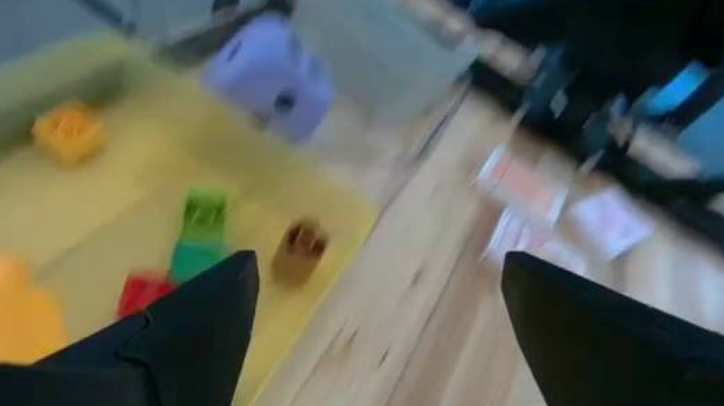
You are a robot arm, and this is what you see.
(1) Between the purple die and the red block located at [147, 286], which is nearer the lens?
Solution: the red block
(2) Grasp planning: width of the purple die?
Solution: approx. 9.4 centimeters
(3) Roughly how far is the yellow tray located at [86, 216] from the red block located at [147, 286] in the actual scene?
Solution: approx. 8.4 centimeters
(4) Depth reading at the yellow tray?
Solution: approx. 31.2 centimeters
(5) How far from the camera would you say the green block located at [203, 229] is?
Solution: approx. 31.5 centimeters
